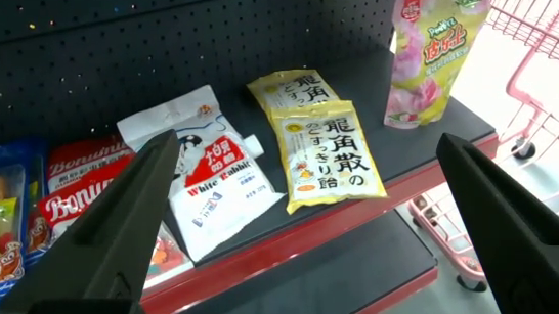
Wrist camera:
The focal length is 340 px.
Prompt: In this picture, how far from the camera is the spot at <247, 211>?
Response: 16.4 inches

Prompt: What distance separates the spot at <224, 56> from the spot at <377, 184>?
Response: 12.6 inches

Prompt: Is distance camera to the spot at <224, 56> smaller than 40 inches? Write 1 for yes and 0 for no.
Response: 1

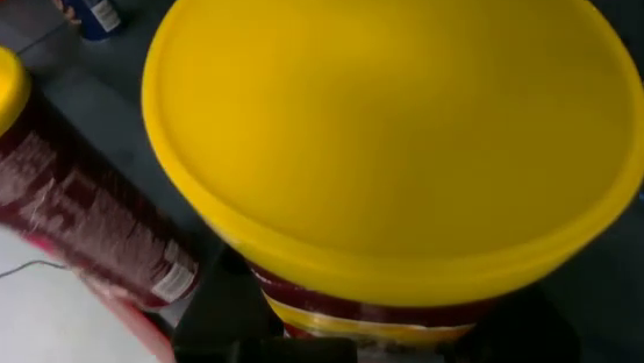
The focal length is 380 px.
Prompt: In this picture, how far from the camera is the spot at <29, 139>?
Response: 6.0 inches

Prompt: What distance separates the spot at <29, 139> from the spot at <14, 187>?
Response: 0.8 inches

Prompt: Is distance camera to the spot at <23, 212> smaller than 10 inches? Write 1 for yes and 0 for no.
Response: 1

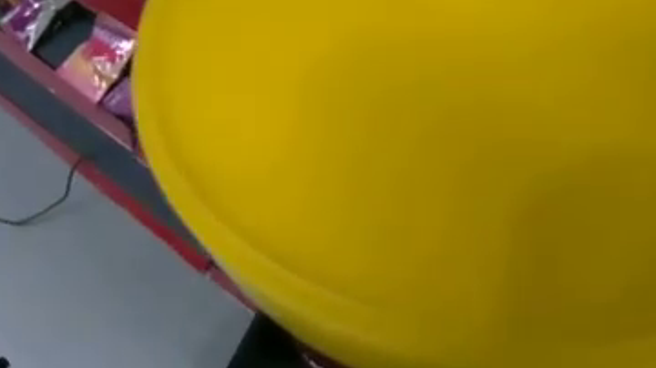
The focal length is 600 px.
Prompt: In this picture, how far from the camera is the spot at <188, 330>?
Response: 51.7 inches

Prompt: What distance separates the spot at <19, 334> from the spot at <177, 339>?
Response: 15.0 inches

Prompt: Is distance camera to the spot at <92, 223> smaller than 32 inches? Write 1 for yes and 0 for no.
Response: 0

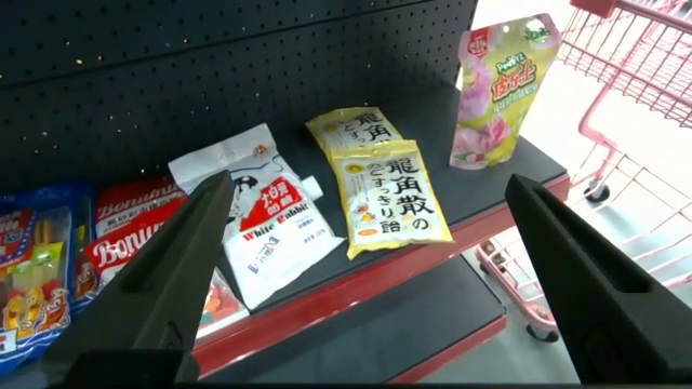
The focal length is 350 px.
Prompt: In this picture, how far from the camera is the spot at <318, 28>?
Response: 20.3 inches

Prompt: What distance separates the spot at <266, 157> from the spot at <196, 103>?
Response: 5.3 inches

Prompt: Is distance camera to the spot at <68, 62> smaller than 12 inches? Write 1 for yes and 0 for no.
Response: 0

